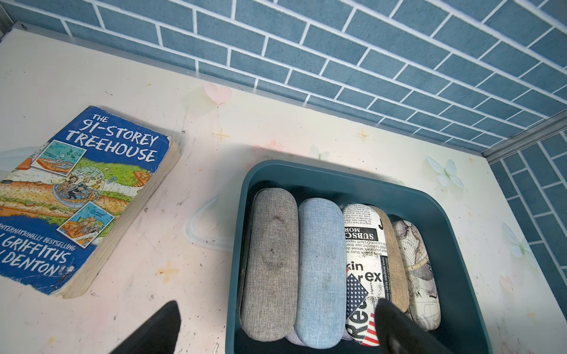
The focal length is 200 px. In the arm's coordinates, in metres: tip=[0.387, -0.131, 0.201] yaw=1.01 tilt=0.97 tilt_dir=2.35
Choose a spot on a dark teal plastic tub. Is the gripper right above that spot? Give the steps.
Dark teal plastic tub: at (461, 331)
Spot straight below the gripper: (238, 297)
Gap right in the picture ≈ 0.321 m
Gap up in the picture ≈ -0.041 m
Picture right, in the arm's axes = (cos(yaw), sin(yaw)) = (cos(1.01), sin(1.01)) = (0.532, 0.847)
Picture up, in the arm's axes = (-sin(yaw), cos(yaw)) = (-0.847, 0.532)
Move = gap right × picture right + gap up × picture up = 0.321 × (0.532, 0.847) + (-0.041) × (-0.847, 0.532) = (0.205, 0.250) m
Goal = tip + move = (0.387, -0.131) + (0.205, 0.250) = (0.592, 0.119) m
Length of the move = √(0.205² + 0.250²) = 0.323 m
Lined up (within 0.02 m)? 0.323 ≥ 0.02, so no
